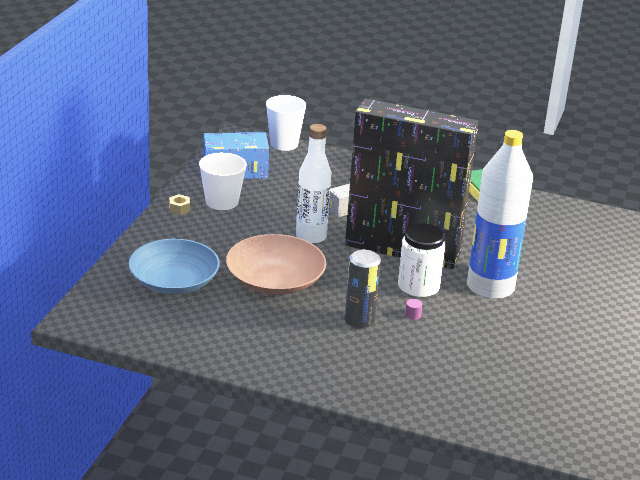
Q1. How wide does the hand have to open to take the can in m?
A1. 0.05

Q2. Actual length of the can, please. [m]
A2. 0.14

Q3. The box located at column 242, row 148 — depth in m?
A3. 2.65

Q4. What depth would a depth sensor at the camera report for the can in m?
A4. 2.22

